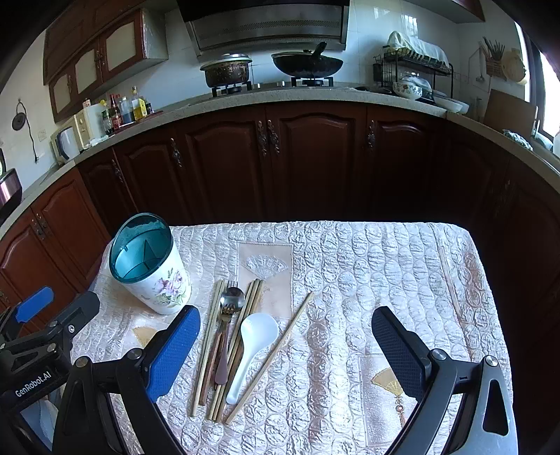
larger camera distance the spot at pixel <439, 227> or the white spoon located at <250, 345>: the spot at pixel <439, 227>
viewer distance to the spot at pixel <228, 358>: 27.2cm
farther target (the spot at pixel <251, 322>, the spot at pixel <231, 201>): the spot at pixel <231, 201>
the spot at pixel <346, 82> depth (from camera): 100.0cm
the spot at pixel <405, 206> distance from lens: 95.8cm
